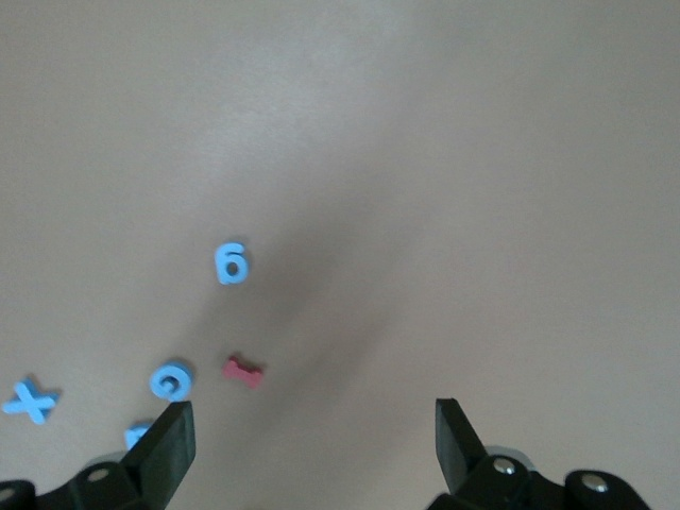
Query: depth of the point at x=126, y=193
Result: 32 centimetres
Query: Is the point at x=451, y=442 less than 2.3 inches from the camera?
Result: No
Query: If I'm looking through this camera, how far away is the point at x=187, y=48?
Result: 30 centimetres
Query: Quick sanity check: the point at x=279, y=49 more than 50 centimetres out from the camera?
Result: No
